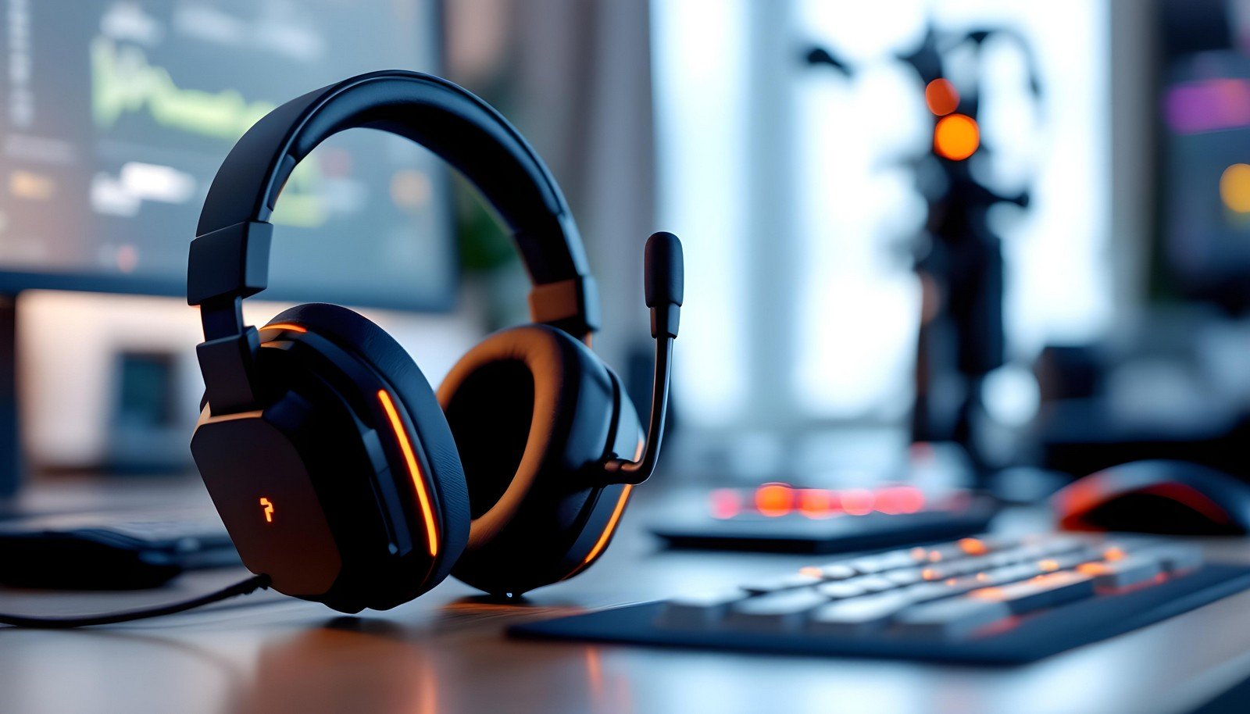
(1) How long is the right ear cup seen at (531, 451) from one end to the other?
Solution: 0.105 meters.
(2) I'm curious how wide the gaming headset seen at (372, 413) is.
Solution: 0.185 meters.
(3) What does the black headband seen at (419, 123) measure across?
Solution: 0.136 meters.
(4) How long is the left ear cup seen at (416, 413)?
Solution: 0.095 meters.
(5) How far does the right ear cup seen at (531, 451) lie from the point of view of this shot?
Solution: 0.667 meters.
